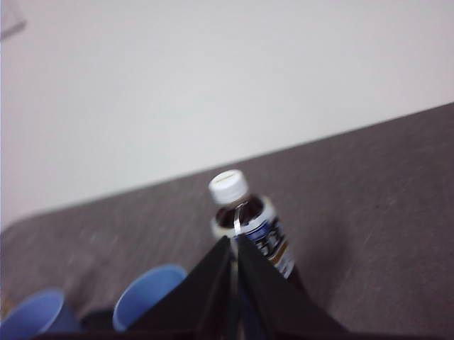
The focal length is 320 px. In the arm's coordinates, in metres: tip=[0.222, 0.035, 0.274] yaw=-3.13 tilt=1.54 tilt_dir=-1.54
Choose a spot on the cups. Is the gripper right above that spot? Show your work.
Cups: at (147, 296)
Where the gripper would land: below the image
Error right in the image ~ -0.172 m
Error up in the image ~ 0.185 m
Image right, in the arm's axes = (cos(yaw), sin(yaw)) = (cos(-3.13), sin(-3.13)) = (-1.000, -0.012)
Image up, in the arm's axes = (-sin(yaw), cos(yaw)) = (0.012, -1.000)
Move = error right * image right + error up * image up = -0.172 * (-1.000, -0.012) + 0.185 * (0.012, -1.000) = (0.174, -0.183) m
Target = tip + move = (0.222, 0.035) + (0.174, -0.183) = (0.396, -0.148) m
Distance to move = sqrt(0.174**2 + (-0.183)**2) = 0.253 m
Lined up (within 0.02 m)? 0.253 >= 0.02, so no
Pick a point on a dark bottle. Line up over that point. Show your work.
Dark bottle: at (250, 224)
Where the gripper would land: below the image
Error right in the image ~ -0.015 m
Error up in the image ~ 0.132 m
Image right, in the arm's axes = (cos(yaw), sin(yaw)) = (cos(-3.13), sin(-3.13)) = (-1.000, -0.012)
Image up, in the arm's axes = (-sin(yaw), cos(yaw)) = (0.012, -1.000)
Move = error right * image right + error up * image up = -0.015 * (-1.000, -0.012) + 0.132 * (0.012, -1.000) = (0.017, -0.132) m
Target = tip + move = (0.222, 0.035) + (0.017, -0.132) = (0.239, -0.097) m
Distance to move = sqrt(0.017**2 + (-0.132)**2) = 0.133 m
Lined up before moving (within 0.02 m)? 0.133 >= 0.02, so no
